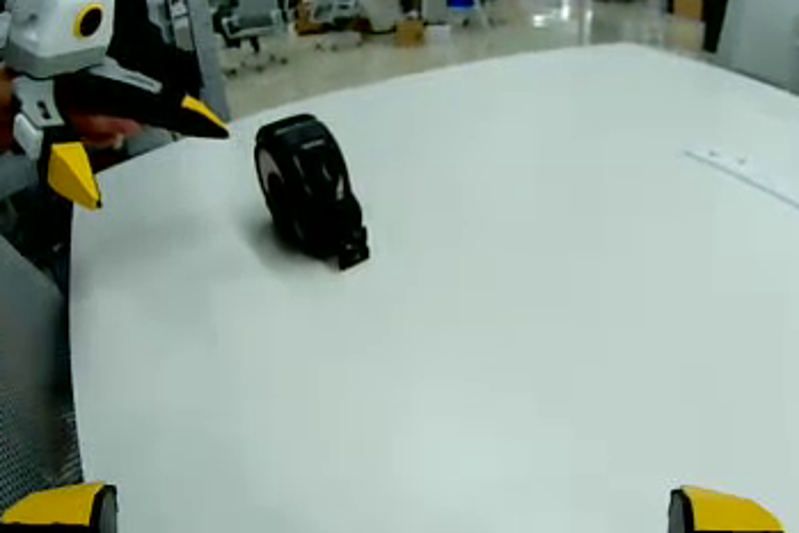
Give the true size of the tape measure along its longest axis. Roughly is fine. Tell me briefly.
Probably 10cm.
